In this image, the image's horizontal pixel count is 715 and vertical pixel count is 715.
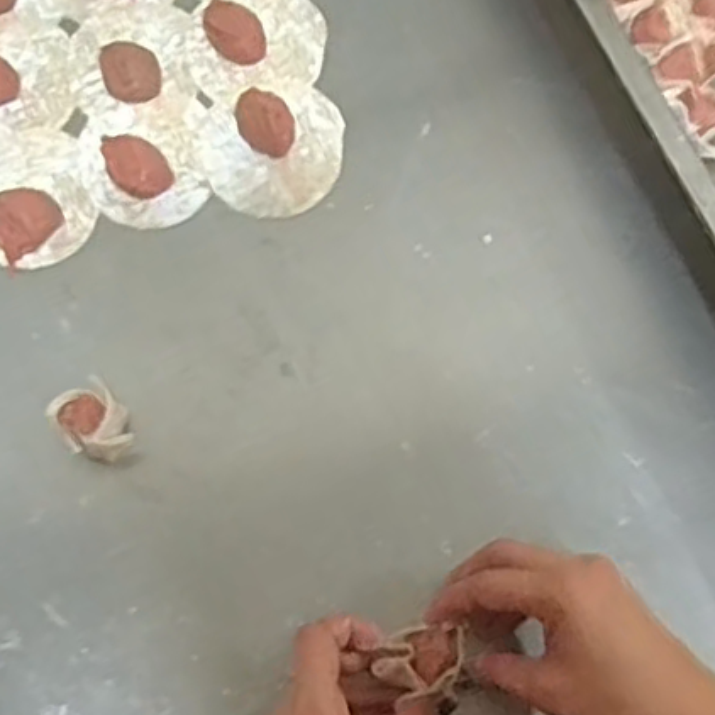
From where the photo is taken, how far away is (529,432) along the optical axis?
1.690ft

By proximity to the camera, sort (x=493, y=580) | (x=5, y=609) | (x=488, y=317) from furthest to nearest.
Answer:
(x=488, y=317) → (x=5, y=609) → (x=493, y=580)

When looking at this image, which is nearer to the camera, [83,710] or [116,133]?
[83,710]

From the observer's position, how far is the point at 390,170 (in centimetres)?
56.5

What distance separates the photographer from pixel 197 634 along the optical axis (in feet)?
1.565

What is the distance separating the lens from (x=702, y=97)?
1.790ft

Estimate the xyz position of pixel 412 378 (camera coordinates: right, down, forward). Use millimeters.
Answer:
(29, 12, 522)

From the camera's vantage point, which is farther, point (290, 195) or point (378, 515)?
point (290, 195)

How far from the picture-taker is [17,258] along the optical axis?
0.531m

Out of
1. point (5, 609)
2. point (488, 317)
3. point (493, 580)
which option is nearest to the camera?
point (493, 580)

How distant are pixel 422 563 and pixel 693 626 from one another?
0.137m

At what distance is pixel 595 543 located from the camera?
0.499 m

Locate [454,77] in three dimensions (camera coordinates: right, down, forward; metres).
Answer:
(0.056, -0.161, 0.582)

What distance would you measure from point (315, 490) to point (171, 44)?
278 mm

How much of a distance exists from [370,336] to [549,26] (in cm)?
21.8

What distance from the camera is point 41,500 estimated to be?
49.6cm

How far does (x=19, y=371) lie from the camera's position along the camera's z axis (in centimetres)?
52.1

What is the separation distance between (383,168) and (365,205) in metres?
0.026

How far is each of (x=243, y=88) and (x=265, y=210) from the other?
0.075m

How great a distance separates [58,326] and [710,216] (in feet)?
1.132

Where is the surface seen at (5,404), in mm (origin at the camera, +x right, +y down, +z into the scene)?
(-190, 25, 515)

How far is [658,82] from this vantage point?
1.799ft
